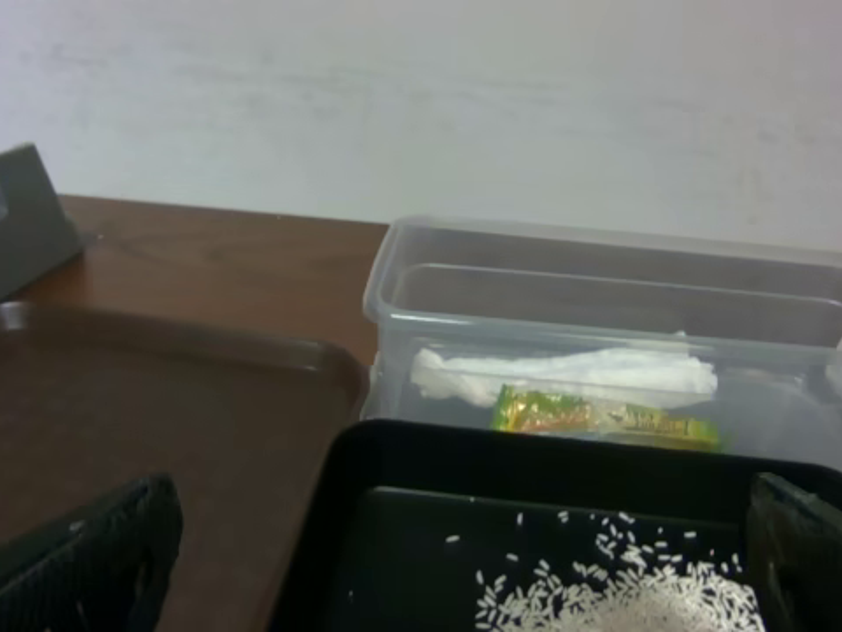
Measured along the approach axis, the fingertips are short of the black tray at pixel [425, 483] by 0.17 meters.
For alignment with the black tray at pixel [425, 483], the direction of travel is left.
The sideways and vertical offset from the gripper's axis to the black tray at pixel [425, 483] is 0.02 meters to the left and 0.14 meters down.
